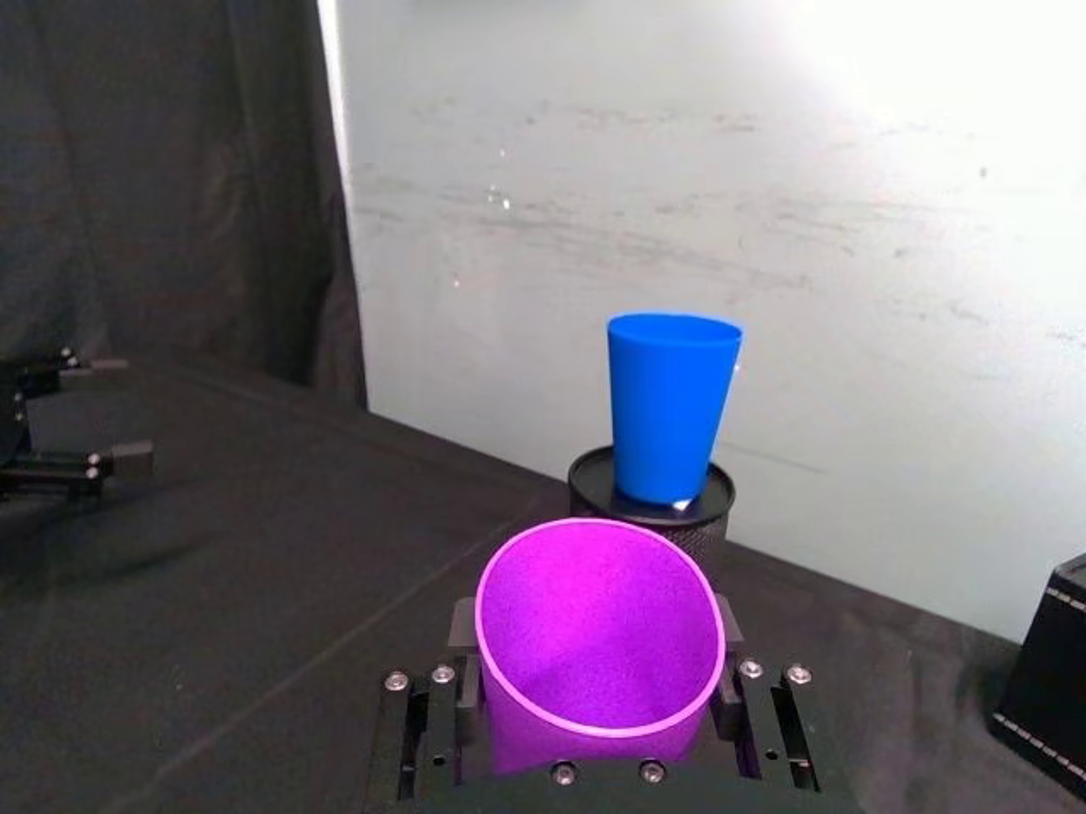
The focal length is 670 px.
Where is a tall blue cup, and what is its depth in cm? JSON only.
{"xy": [672, 360], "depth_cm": 29.0}
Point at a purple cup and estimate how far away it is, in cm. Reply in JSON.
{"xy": [598, 619], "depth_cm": 17.0}
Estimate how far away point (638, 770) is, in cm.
10.0
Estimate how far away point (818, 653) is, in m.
0.368
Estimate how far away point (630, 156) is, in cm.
72.1
